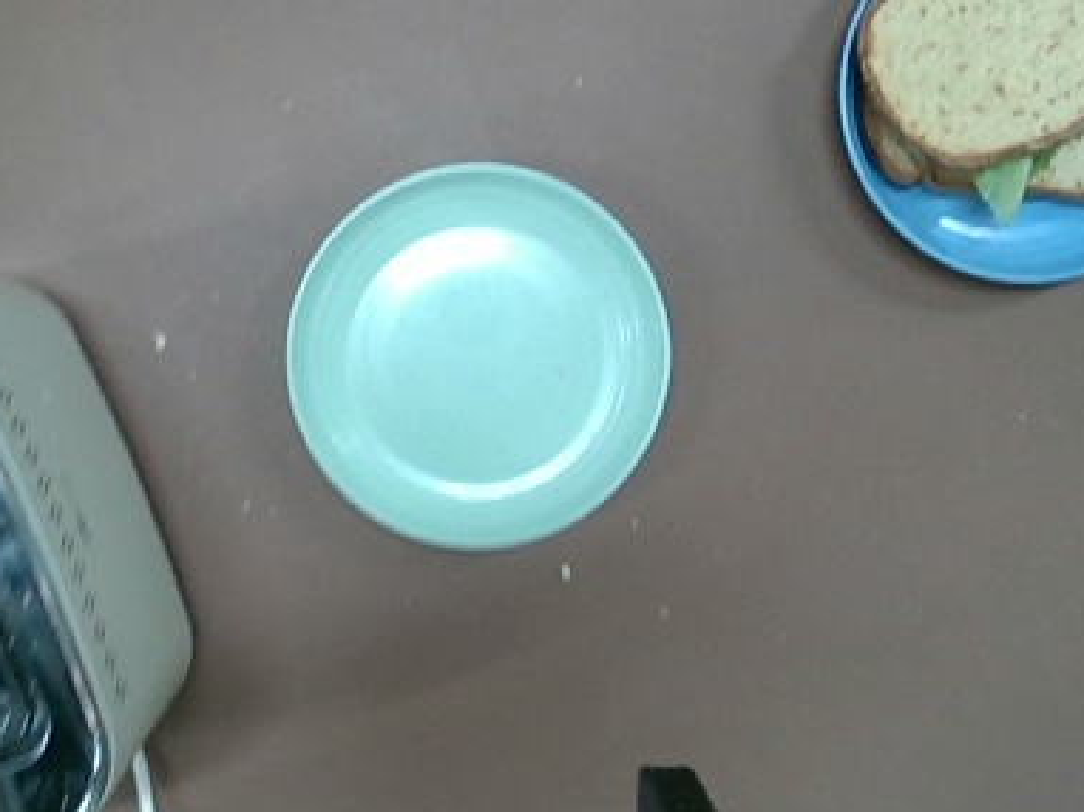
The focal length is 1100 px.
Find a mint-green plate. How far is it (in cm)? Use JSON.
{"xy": [480, 350], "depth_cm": 59.0}
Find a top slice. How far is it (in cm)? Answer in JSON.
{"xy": [1062, 9], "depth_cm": 52.0}
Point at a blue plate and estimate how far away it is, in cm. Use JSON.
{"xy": [1062, 242], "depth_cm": 57.3}
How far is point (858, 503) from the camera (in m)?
0.595
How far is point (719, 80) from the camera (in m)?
0.586
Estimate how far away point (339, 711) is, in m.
0.610
